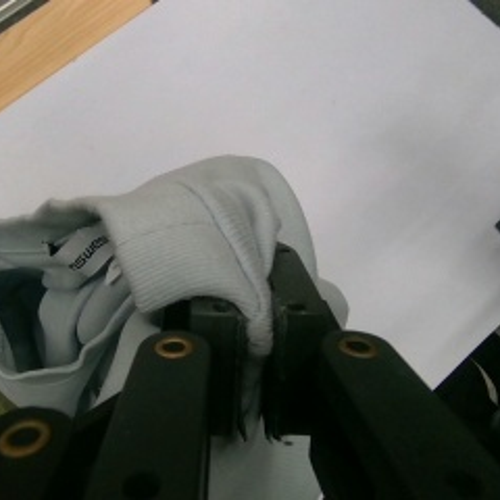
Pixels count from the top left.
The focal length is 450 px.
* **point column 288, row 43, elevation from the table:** 0 mm
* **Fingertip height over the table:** 329 mm
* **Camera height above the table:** 438 mm
